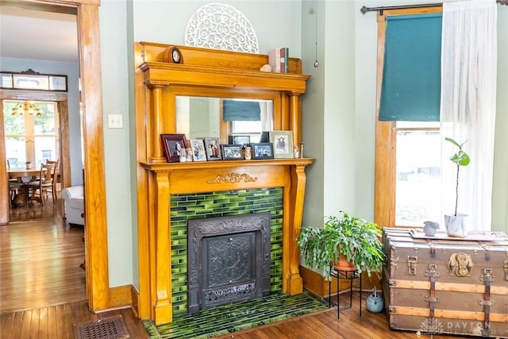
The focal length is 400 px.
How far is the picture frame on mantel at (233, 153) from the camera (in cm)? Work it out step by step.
Edge pixels: (221, 152), (242, 152)
True size ~ 15.7 cm
Apparent size = 242 - 221 = 21 px
Depth = focal length * true size / apparent size = 400 * 15.7 / 21 = 299.0 cm
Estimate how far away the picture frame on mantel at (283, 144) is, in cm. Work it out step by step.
Edge pixels: (281, 130), (281, 158)
True size ~ 22.0 cm
Apparent size = 158 - 130 = 28 px
Depth = focal length * true size / apparent size = 400 * 22.0 / 28 = 314.3 cm
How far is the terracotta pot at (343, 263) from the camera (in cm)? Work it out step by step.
Edge pixels: (333, 267), (355, 267)
True size ~ 15.4 cm
Apparent size = 355 - 333 = 22 px
Depth = focal length * true size / apparent size = 400 * 15.4 / 22 = 280.0 cm
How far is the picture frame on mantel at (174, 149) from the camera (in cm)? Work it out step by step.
Edge pixels: (173, 133), (173, 162)
True size ~ 19.7 cm
Apparent size = 162 - 133 = 29 px
Depth = focal length * true size / apparent size = 400 * 19.7 / 29 = 271.7 cm
